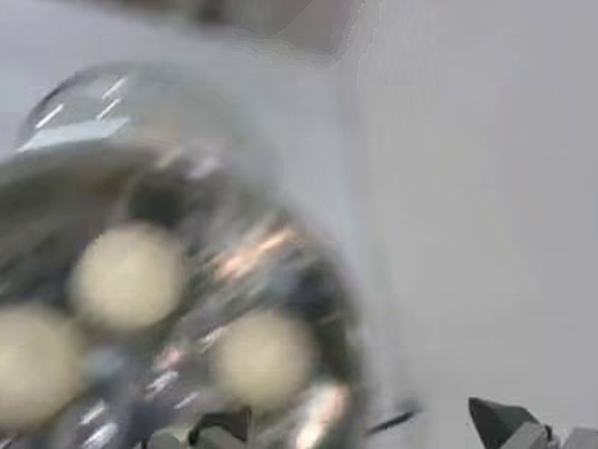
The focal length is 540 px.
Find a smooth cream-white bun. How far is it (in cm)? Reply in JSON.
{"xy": [128, 274], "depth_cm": 37.6}
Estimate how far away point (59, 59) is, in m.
0.656
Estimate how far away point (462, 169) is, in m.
0.574
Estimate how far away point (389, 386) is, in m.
0.632
